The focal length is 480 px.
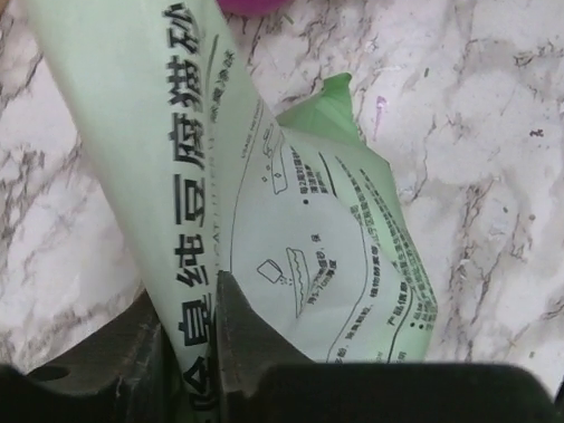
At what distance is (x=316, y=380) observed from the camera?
0.034 metres

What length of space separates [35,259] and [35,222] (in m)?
0.020

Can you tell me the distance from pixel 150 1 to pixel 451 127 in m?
0.252

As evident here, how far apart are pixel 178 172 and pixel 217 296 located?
36mm

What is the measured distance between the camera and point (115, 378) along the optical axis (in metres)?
0.065

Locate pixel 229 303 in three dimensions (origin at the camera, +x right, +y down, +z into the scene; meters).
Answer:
(-0.013, 0.022, 0.113)

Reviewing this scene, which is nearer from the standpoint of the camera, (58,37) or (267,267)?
(58,37)

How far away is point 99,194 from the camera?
257 millimetres

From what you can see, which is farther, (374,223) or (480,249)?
(480,249)

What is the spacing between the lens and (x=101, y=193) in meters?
0.257

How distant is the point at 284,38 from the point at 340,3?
41mm

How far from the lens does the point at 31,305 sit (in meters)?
0.247

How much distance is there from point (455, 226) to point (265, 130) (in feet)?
0.626

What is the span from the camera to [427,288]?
8.06 inches

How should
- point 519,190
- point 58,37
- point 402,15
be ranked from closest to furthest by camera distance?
point 58,37 < point 402,15 < point 519,190

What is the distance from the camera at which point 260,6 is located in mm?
250

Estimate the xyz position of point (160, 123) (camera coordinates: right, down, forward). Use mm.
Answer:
(-25, -18, 97)

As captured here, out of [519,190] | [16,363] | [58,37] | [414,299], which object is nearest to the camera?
[58,37]

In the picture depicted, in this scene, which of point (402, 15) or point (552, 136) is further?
point (552, 136)

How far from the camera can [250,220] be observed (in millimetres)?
156

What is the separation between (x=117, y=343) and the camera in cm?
8.6

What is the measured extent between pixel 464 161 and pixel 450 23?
85mm

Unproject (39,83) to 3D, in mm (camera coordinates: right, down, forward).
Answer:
(-131, -70, 248)
